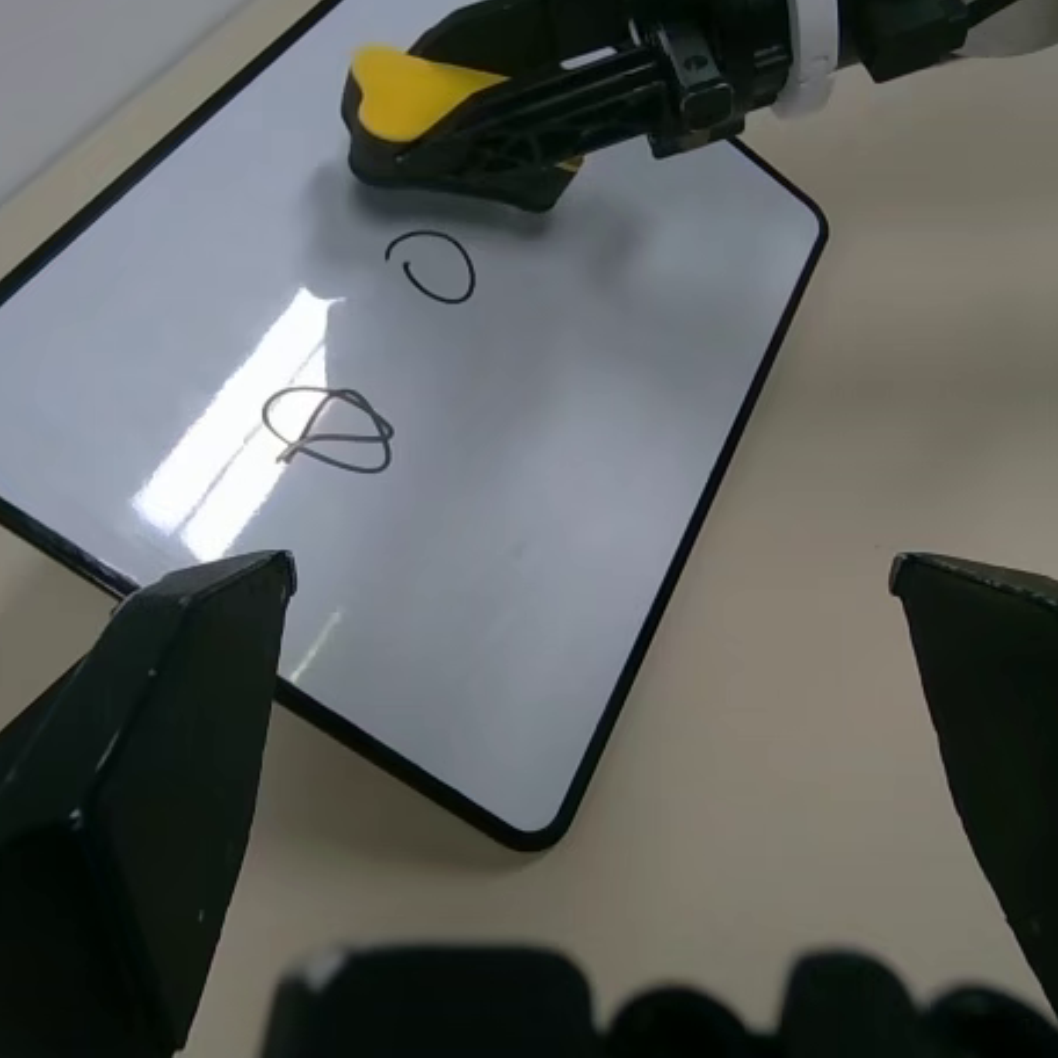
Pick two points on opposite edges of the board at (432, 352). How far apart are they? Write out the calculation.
Physical size: about 19.2 cm
Endpoints: (135, 162), (699, 524)
Size in the image = sqrt((699 - 135)^2 + (524 - 162)^2) = 670 px
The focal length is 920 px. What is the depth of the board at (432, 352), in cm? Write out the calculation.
Distance from the camera = focal length * physical size / size in the image = 920 * 19.2 / 670 = 26.4 cm
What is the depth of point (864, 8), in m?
0.24
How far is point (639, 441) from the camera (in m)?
0.28
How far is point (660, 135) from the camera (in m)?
0.25
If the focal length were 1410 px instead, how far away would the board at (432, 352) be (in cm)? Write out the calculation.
Distance from the camera = focal length * physical size / size in the image = 1410 * 19.2 / 670 = 40.4 cm
